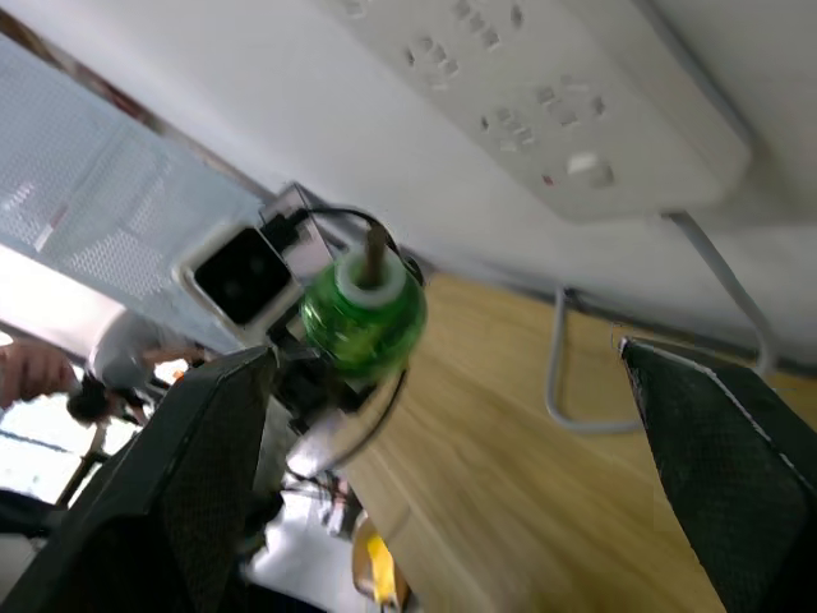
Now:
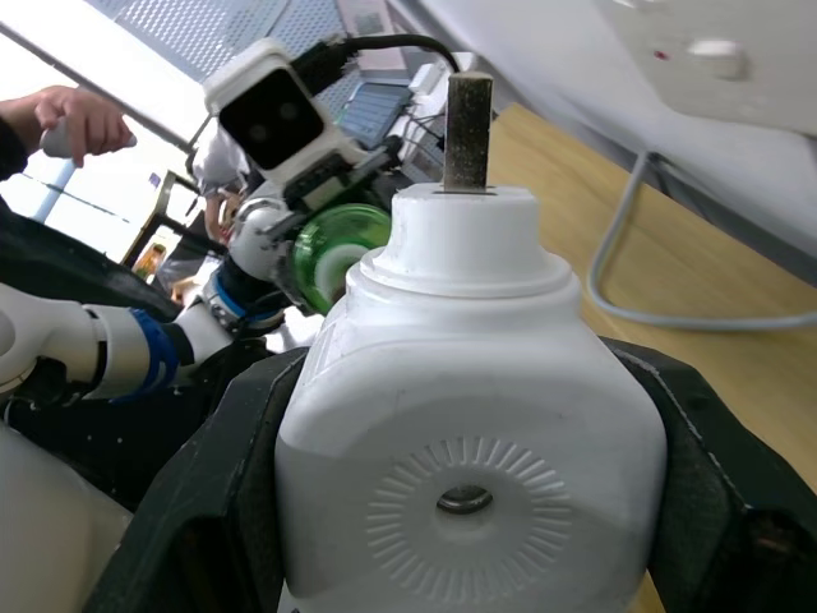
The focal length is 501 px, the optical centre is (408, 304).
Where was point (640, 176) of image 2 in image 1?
[564, 306]
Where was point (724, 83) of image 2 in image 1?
[600, 189]
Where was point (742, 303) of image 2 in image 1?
hidden
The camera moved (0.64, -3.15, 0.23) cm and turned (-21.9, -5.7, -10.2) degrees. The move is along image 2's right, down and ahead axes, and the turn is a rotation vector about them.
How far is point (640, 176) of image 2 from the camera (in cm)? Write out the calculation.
Same point in image 1: (564, 306)
Lens distortion: small
Corrected for the turn = (564, 306) rotated by (21.9, 5.7, 10.2) degrees = (648, 139)
Parallax in y = 139 - 176 = -37 px
Pixels from centre = 139 - 304 = -165 px
Depth = (focal length · move down - pixels from centre · move ahead) / parallax = (501 · (-3.15) - (-165) · 0.23) / (-37) = (-1578.15 - (-37.95)) / (-37) = -1540.2 / (-37) = 41.6 cm
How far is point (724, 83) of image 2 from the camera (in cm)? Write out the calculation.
Same point in image 1: (600, 189)
Lens distortion: small
Corrected for the turn = (600, 189) rotated by (21.9, 5.7, 10.2) degrees = (742, -3)
Parallax in y = -3 - 83 = -86 px
Pixels from centre = -3 - 304 = -307 px
Depth = (focal length · move down - pixels from centre · move ahead) / parallax = (501 · (-3.15) - (-307) · 0.23) / (-86) = (-1578.15 - (-70.61)) / (-86) = -1507.54 / (-86) = 17.5 cm
